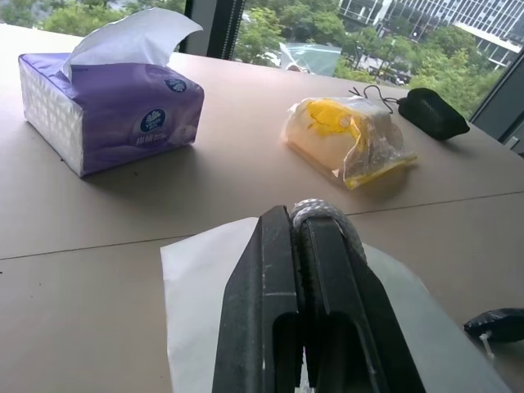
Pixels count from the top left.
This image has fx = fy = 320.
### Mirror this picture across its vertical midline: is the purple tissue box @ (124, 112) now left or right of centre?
right

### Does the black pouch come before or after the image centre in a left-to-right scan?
after

